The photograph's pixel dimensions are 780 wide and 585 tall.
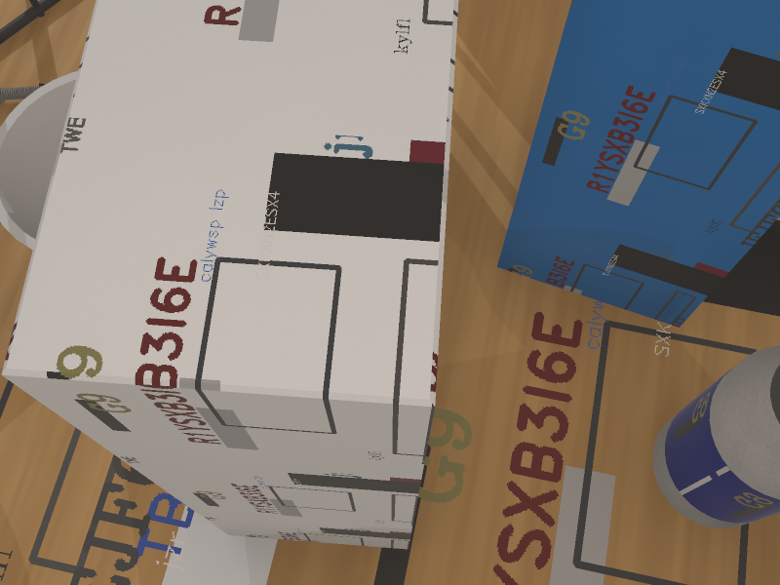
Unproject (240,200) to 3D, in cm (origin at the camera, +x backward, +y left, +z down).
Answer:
(-13.4, 2.3, -1.4)

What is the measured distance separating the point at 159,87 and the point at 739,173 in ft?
0.52

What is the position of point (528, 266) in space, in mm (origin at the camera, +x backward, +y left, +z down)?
(-327, -52, -10)

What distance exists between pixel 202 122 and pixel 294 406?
0.157 ft

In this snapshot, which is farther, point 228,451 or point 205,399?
point 228,451

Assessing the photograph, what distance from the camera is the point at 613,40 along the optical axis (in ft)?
0.67

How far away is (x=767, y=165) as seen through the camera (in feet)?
0.74

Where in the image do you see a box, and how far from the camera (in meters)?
(252, 257), 0.130 meters

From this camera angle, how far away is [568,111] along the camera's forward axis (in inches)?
9.26

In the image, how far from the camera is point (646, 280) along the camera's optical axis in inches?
11.96

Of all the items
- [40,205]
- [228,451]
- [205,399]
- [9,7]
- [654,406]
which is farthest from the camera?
[9,7]

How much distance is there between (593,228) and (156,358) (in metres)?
0.19

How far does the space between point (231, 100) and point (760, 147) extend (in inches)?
5.64

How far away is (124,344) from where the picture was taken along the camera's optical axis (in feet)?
0.41

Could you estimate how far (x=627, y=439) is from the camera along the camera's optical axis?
313 mm

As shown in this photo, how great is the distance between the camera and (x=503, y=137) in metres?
0.36

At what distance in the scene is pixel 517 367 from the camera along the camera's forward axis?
323mm
